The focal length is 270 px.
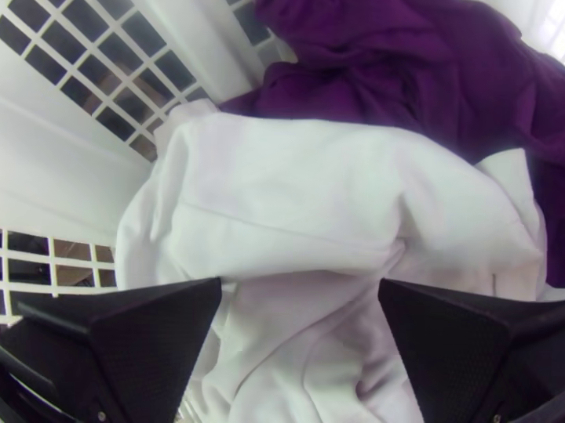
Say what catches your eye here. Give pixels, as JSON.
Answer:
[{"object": "bunched white cloth", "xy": [286, 179]}, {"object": "white plastic basket", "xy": [35, 148]}]

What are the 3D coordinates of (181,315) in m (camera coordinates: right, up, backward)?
(-0.032, -0.032, -0.077)

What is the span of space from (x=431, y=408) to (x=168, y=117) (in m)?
0.233

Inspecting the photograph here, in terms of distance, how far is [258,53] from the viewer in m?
0.180

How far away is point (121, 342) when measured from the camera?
48 millimetres

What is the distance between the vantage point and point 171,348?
2.74 inches

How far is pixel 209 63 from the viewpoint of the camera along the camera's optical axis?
16.9 cm

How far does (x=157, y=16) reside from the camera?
4.83 inches

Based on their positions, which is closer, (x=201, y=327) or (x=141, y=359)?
(x=141, y=359)

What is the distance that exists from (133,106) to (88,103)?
38 mm

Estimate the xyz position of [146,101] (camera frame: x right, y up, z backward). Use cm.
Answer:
(-10.5, 8.4, -17.7)

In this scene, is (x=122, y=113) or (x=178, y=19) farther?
(x=122, y=113)

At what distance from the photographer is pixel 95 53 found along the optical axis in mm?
124

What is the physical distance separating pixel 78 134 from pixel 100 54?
60mm

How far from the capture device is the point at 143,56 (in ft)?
0.482

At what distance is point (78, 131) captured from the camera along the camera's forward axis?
0.496 ft

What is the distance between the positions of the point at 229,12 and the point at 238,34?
2.1cm

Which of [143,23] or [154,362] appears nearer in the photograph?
[154,362]
